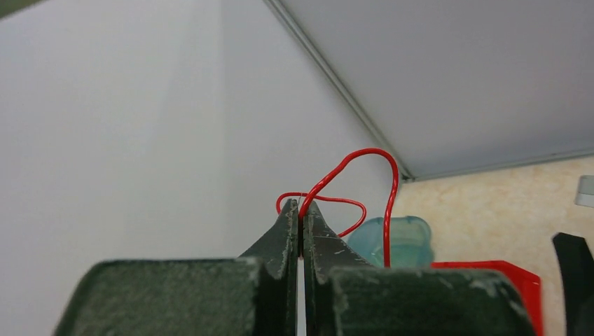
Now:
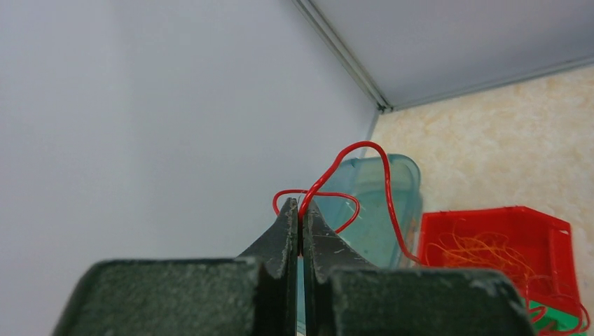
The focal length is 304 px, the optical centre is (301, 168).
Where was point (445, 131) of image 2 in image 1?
[455, 201]
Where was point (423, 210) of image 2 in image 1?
[433, 261]
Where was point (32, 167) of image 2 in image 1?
[166, 202]
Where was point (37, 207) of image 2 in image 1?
[165, 229]
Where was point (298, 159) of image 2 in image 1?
[334, 214]
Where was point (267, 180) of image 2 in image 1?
hidden
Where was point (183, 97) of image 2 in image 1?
[258, 162]
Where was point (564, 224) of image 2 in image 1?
[535, 277]
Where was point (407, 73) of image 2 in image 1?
[426, 151]
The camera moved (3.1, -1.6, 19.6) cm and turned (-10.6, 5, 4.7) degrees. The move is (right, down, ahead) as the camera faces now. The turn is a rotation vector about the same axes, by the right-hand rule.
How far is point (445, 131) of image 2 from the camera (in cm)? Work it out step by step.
In image 1: (455, 201)
Lens distortion: small
With the camera's turn undone = (455, 201) rotated by (10.6, -5, -4.7) degrees = (423, 133)
Shift in x = 423 - 445 = -22 px
Pixels from centre = 423 - 301 = 122 px
Depth = (focal length * move right - pixels from centre * move ahead) / shift = (304 * 3.1 - 122 * 19.6) / (-22) = (942.4 - 2391.2) / (-22) = -1448.8 / (-22) = 65.9 cm
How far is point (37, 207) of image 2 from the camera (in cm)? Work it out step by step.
In image 1: (165, 229)
Lens distortion: small
With the camera's turn undone = (165, 229) rotated by (10.6, -5, -4.7) degrees = (139, 186)
Shift in x = 139 - 37 = 102 px
Pixels from centre = 139 - 301 = -162 px
Depth = (focal length * move right - pixels from centre * move ahead) / shift = (304 * 3.1 - (-162) * 19.6) / 102 = (942.4 - (-3175.2)) / 102 = 4117.6 / 102 = 40.4 cm
